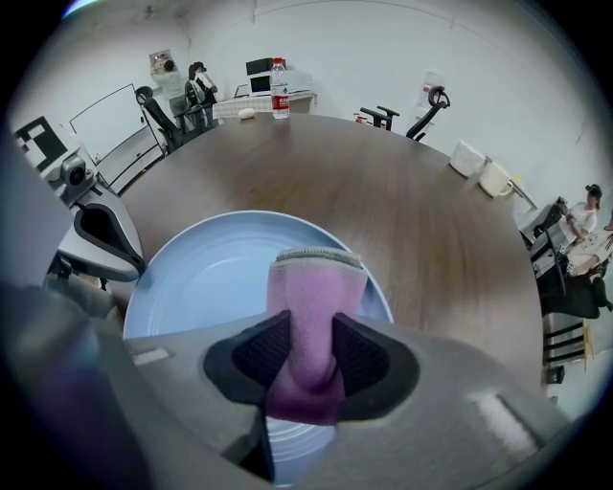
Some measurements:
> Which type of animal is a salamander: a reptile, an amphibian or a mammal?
An amphibian.
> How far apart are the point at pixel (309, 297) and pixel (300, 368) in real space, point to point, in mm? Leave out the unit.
60
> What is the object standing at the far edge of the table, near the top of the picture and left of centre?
It is a plastic bottle with a red label.
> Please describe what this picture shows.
The picture is a wide-angle view of a gripper holding a pinkish-purple item over a light blue plate on a wooden table, with chairs and people in the white-walled room beyond.
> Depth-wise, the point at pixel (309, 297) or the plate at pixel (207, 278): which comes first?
point at pixel (309, 297)
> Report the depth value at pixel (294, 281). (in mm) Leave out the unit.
114
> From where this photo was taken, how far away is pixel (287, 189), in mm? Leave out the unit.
221
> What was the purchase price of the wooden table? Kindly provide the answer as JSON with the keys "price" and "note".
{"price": null, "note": "The purchase price of the table cannot be determined from the photo."}
